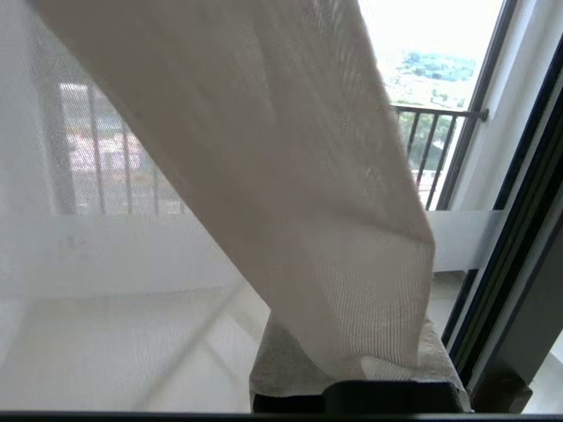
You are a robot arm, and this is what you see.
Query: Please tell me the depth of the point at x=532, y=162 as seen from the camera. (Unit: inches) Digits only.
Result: 13.3
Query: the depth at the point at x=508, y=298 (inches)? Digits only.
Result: 14.5
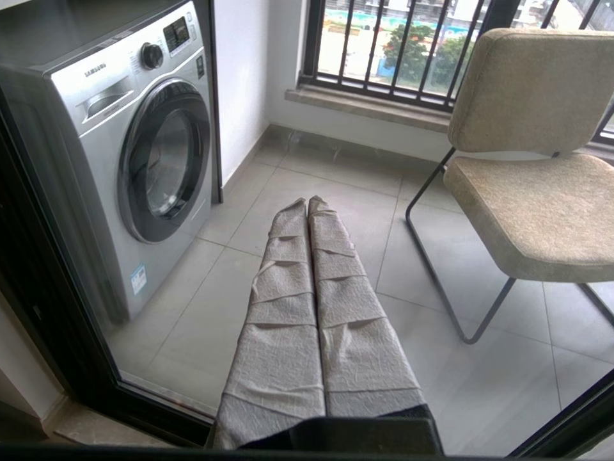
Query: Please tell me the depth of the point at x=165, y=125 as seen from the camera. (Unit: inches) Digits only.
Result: 43.0
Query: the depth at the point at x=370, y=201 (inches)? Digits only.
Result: 72.6
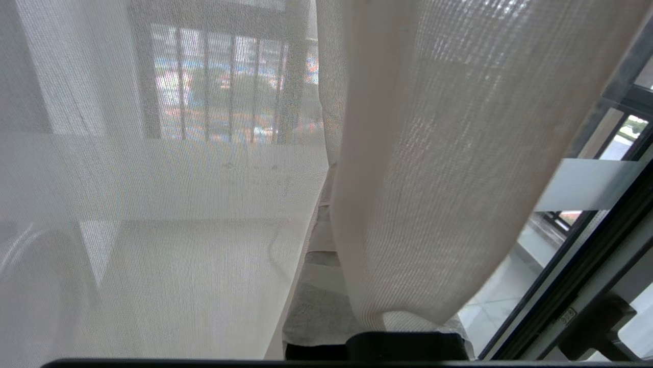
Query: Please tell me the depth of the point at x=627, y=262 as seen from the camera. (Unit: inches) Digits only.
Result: 16.4
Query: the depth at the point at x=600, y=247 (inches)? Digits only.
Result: 16.5
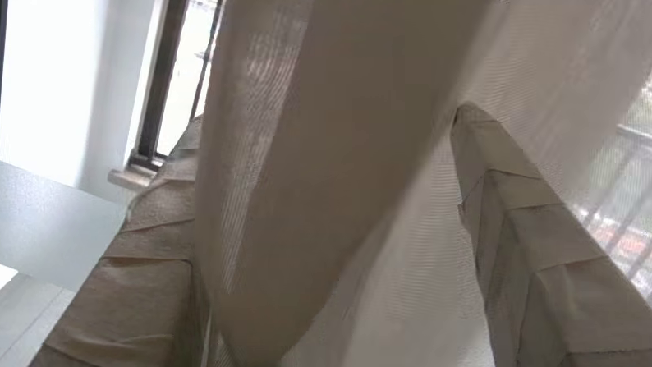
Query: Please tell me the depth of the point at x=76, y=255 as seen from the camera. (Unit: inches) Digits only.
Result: 12.0
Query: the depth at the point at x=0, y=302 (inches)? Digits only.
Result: 64.9
